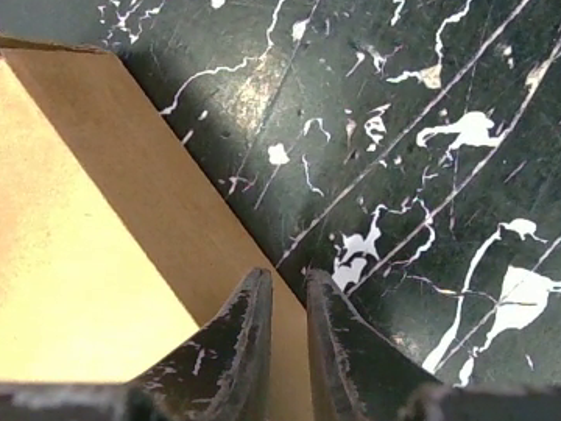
1. distance camera pixel (226,181)
Options: 18.9 cm | 28.1 cm | 12.7 cm | 8.5 cm
18.9 cm
2. How far away does pixel (147,209) sit from the point where this was shot?
Options: 22.1 cm | 7.0 cm | 10.3 cm | 15.1 cm
15.1 cm
3. I need to know: is pixel (161,254) nearer the camera than pixel (541,360) is?
Options: Yes | No
Yes
4. Is pixel (77,309) less than 20 cm away from where the picture was taken?
Options: Yes | No
Yes
5. What's the 3D distance pixel (161,254) to pixel (226,181)?
Options: 9.3 cm | 5.0 cm | 17.5 cm | 2.7 cm
5.0 cm
